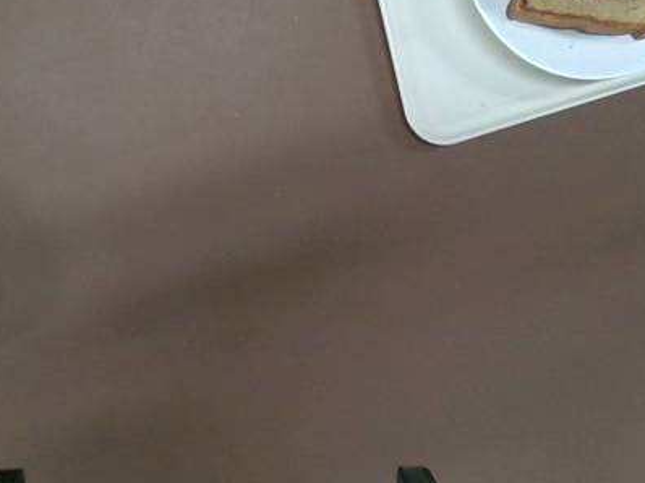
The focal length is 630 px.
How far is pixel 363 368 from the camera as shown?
1.775 ft

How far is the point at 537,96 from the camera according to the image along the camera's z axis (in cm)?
52.1

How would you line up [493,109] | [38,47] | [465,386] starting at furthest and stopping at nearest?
[465,386] > [493,109] > [38,47]

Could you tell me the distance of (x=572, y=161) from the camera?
21.22 inches

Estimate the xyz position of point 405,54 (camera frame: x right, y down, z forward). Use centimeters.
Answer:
(6.3, -14.4, 49.3)

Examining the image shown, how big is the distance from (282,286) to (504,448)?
0.255 meters

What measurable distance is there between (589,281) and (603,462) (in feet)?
0.577

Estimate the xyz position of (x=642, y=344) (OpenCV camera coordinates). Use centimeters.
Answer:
(27.8, 9.0, 58.0)

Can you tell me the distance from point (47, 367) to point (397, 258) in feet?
0.982

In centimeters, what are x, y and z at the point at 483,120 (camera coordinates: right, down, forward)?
(12.7, -9.6, 51.5)

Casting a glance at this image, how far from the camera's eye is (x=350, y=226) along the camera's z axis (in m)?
0.513

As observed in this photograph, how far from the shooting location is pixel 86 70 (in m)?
0.448

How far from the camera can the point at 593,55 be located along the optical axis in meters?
0.522

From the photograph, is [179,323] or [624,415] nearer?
[179,323]

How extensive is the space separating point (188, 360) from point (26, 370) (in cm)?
13.1

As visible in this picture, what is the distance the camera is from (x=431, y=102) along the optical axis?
0.504 metres

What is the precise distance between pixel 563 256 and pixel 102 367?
15.56 inches

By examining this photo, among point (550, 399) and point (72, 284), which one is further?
point (550, 399)

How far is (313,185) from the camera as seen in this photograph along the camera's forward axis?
50.0cm

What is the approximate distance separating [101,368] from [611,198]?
44.7 centimetres

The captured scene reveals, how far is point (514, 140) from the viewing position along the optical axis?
0.526m

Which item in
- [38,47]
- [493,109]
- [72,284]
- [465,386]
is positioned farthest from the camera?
[465,386]

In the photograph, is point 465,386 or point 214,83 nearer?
point 214,83
